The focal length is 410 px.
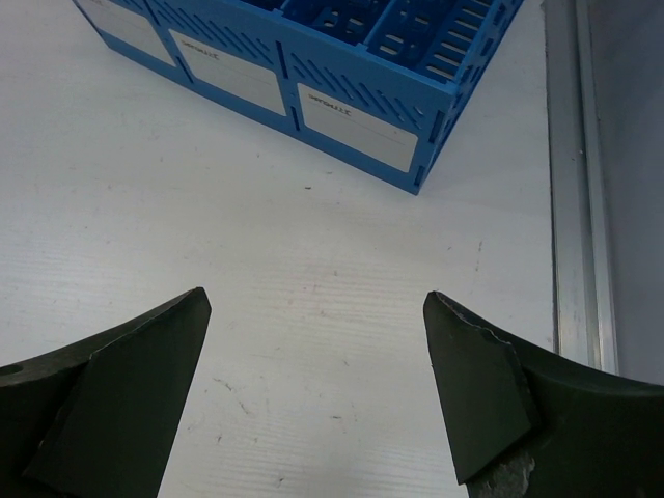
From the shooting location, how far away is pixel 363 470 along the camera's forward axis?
0.27 m

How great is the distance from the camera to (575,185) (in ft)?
1.07

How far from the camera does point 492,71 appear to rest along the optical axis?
0.35 meters

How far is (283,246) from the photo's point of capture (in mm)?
315

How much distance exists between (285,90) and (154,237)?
154mm

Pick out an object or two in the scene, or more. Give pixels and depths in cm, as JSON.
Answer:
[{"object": "metal side rail", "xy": [581, 176], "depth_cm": 33.1}]

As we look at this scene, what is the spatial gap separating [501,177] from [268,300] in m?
0.21

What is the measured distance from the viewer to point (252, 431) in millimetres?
281

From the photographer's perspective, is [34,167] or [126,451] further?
[34,167]

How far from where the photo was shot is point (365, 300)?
0.989 feet

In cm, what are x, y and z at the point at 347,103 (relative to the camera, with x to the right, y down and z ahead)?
(0.9, -9.5, 25.5)

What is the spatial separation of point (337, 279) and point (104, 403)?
0.23 m

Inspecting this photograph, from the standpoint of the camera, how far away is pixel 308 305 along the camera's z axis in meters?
0.30

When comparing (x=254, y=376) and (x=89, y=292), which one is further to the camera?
(x=89, y=292)

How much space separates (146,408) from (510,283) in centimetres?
26.7

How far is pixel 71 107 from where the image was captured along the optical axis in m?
0.36

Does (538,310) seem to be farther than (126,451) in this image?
Yes

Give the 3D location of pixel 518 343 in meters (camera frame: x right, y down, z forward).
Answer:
(0.044, 0.021, 0.096)
